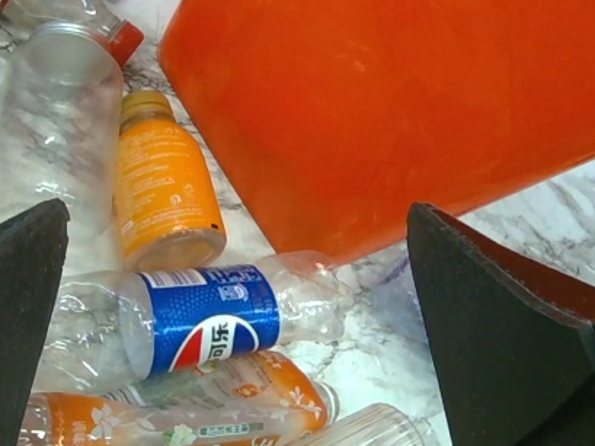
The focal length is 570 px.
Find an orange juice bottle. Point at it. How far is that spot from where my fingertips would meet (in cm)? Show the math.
Where the fingertips would meet: pixel (236, 216), depth ≈ 14.9 cm
Orange juice bottle: pixel (172, 230), depth ≈ 32.0 cm
Ahead = object depth - fingertip depth = 32.0 - 14.9 = 17.1 cm
Right of the fingertips ≈ -4.4 cm
Down from the fingertips ≈ 3.0 cm
Total distance = √(ahead² + right² + down²) = √(17.1² + (-4.4)² + 3.0²) = 17.9 cm
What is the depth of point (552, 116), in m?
0.248
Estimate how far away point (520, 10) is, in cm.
24.1
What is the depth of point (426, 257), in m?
0.132
